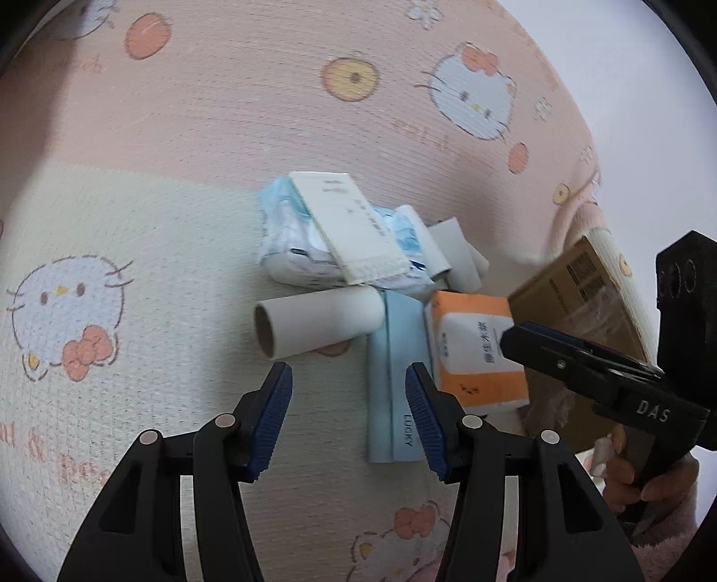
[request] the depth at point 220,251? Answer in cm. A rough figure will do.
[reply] ~23 cm.
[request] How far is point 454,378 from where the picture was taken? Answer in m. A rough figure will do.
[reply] ~0.20 m.
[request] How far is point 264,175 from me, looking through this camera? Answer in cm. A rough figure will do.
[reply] ~29 cm.
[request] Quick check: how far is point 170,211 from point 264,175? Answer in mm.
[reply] ~117 mm.
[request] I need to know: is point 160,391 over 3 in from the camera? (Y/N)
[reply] Y.
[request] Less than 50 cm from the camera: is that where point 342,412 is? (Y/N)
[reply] Y.
